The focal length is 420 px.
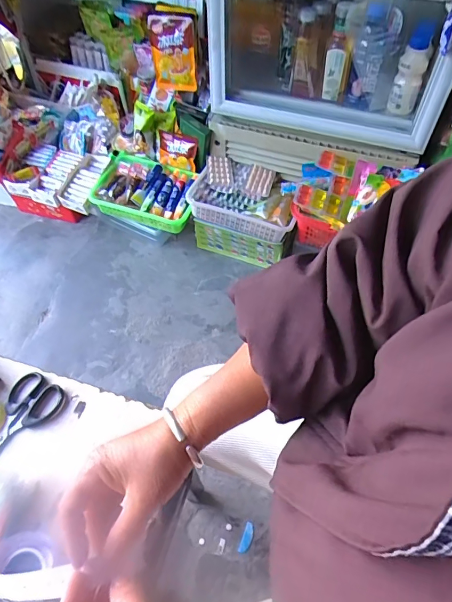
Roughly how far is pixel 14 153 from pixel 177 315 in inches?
24.41

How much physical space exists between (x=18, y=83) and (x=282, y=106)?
33.54 inches

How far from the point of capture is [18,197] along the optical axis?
3.894ft

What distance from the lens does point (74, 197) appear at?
1.123 metres

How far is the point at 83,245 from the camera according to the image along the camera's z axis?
1161 millimetres

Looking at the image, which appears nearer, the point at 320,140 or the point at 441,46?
the point at 441,46

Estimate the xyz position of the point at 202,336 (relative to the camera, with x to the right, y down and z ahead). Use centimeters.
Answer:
(-5.7, 8.5, 101.8)

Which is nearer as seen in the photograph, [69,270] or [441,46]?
[441,46]

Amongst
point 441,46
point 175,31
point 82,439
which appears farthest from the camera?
point 175,31

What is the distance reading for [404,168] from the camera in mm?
946

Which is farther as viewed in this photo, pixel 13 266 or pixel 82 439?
pixel 13 266

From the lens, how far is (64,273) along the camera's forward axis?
3.647ft

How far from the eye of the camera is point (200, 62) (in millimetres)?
1073

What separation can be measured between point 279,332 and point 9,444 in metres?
0.333

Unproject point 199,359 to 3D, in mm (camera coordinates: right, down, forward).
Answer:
(-61, 135, 984)

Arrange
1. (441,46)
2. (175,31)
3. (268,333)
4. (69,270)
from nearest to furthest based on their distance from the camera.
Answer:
(268,333), (441,46), (175,31), (69,270)

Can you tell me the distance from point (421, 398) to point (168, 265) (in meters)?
0.980

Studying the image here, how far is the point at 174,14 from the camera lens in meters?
0.991

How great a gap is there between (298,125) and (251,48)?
24.4 cm

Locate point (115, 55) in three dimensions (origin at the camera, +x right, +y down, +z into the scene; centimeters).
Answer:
(-31.0, -68.7, 118.9)

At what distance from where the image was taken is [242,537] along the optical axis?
78.3 centimetres

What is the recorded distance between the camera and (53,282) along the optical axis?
1.098m

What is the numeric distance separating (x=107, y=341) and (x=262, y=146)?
24.14 inches
